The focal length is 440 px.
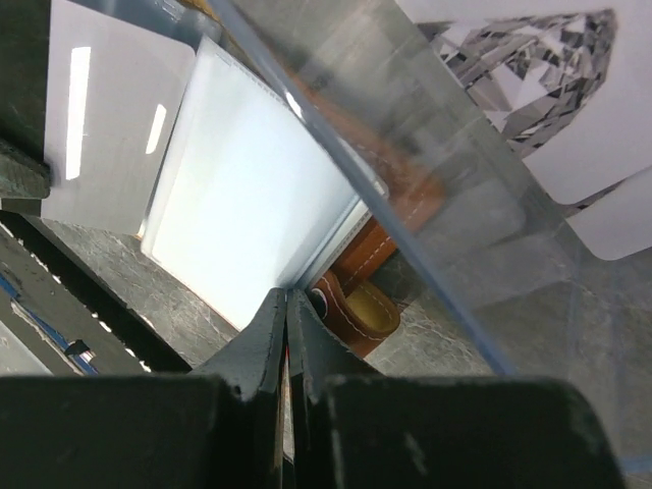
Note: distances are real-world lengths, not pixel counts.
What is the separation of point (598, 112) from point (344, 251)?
7.2 cm

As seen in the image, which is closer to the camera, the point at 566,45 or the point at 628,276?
the point at 566,45

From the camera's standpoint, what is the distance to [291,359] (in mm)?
88

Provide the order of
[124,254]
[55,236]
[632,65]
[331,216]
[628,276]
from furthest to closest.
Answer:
[55,236] > [124,254] > [331,216] > [628,276] > [632,65]

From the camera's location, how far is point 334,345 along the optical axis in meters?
0.095

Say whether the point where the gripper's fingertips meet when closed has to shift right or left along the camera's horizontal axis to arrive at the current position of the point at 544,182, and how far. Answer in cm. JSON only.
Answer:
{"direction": "right", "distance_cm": 5.4}

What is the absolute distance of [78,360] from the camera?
280 millimetres

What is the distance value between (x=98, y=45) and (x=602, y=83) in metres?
0.117

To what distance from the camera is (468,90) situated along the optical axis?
0.084 m

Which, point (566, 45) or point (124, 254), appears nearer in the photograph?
point (566, 45)

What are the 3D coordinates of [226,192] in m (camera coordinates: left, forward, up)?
(0.032, 0.140, 0.017)

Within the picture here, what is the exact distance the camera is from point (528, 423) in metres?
0.033

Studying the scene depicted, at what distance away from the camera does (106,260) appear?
0.211 metres

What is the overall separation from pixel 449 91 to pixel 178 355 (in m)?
0.193

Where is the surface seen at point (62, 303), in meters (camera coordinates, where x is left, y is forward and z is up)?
(0.163, 0.259, -0.036)

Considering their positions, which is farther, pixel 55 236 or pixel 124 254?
pixel 55 236

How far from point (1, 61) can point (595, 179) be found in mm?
145

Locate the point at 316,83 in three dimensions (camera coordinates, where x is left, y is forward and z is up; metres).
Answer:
(0.003, 0.114, 0.042)

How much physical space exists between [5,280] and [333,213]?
0.908 ft

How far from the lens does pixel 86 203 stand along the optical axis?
152mm

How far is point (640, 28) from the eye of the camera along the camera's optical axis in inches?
2.71

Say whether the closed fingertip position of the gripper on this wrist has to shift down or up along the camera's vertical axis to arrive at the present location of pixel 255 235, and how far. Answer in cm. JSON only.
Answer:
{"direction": "up", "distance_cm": 2.1}

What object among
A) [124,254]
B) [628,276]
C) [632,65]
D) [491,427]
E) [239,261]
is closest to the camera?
[491,427]

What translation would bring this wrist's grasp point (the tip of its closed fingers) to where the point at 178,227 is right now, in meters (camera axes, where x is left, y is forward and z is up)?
(0.041, 0.009, 0.024)

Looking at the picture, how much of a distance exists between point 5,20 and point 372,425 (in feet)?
0.440

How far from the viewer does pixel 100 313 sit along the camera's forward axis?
0.243 metres

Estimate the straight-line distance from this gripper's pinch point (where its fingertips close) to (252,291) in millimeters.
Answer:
16
